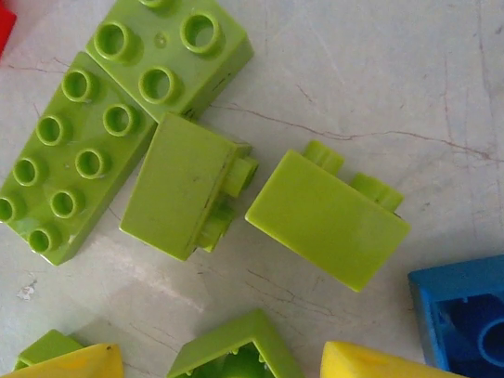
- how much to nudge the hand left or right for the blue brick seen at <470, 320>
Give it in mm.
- That's 63 millimetres right.
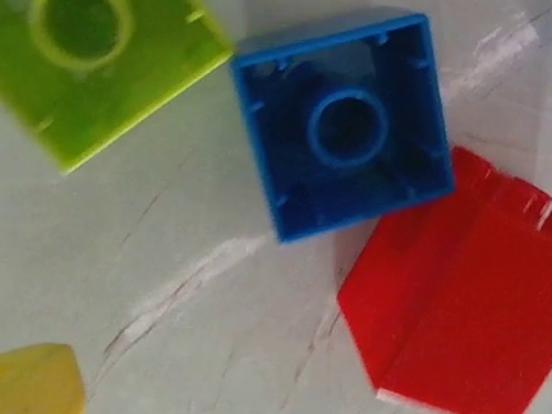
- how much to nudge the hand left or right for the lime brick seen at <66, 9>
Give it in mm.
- That's 43 millimetres left.
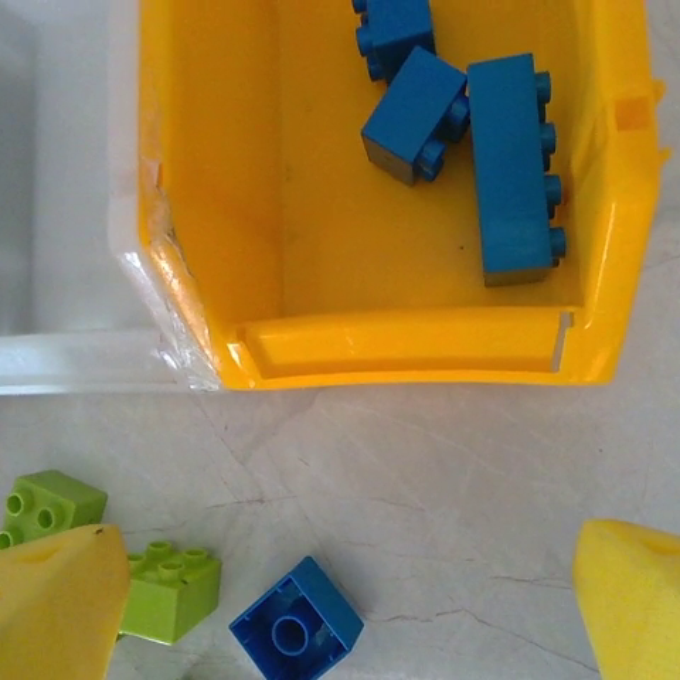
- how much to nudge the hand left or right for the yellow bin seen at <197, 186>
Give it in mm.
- That's 41 millimetres left.
